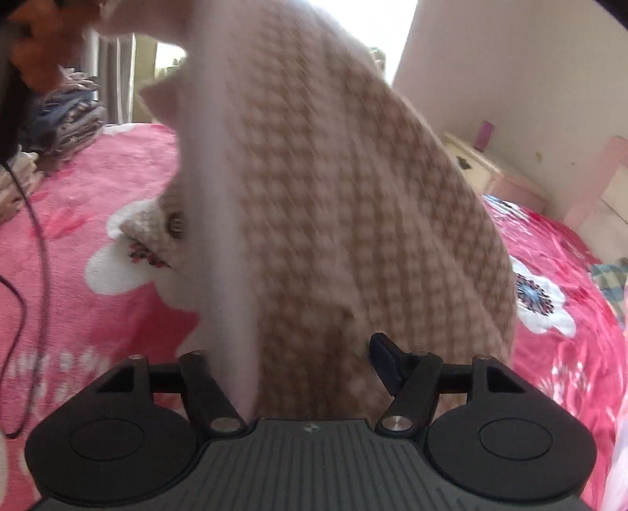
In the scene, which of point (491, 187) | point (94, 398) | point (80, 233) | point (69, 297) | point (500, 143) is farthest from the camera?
point (500, 143)

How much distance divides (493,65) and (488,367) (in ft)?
6.160

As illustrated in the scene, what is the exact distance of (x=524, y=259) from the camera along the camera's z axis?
0.611 m

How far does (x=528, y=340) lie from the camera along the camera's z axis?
0.397 metres

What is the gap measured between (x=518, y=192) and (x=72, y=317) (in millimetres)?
1480

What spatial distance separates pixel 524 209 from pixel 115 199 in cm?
123.3

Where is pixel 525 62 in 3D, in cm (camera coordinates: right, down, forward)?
(124.1, -124.5, 105.8)

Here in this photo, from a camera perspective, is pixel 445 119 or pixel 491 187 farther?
pixel 445 119

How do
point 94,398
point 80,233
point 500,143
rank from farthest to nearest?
1. point 500,143
2. point 80,233
3. point 94,398

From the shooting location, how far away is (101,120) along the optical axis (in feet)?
1.714

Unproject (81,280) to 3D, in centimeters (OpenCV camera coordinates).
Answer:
(-28.8, 0.9, 27.4)

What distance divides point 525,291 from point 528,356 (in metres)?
0.185

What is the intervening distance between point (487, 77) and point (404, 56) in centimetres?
50.6

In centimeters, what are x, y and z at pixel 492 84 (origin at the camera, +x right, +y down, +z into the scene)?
(101.9, -108.6, 121.2)

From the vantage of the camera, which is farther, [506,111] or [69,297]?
[506,111]

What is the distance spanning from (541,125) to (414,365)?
70.30 inches

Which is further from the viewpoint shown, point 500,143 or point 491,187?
point 500,143

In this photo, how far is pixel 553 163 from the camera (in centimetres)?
107.4

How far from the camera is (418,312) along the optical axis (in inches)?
5.75

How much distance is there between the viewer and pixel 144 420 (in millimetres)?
53

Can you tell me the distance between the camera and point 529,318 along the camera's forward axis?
1.441 feet

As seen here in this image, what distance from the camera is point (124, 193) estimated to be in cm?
38.5

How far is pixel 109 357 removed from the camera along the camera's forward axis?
8.97 inches
